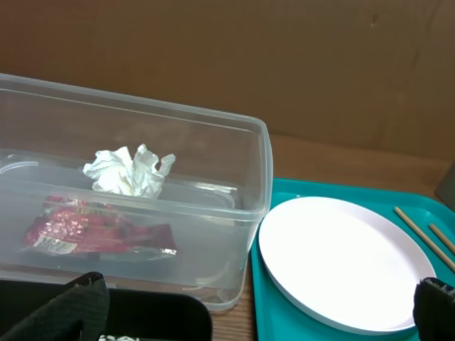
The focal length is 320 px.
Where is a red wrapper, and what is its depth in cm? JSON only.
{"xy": [80, 226], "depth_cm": 24.7}
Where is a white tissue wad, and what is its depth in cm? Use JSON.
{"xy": [127, 176], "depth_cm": 32.9}
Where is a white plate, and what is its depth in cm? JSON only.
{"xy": [348, 265], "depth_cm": 33.9}
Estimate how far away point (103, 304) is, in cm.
9.3
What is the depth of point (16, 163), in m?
0.38
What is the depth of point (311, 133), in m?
0.63
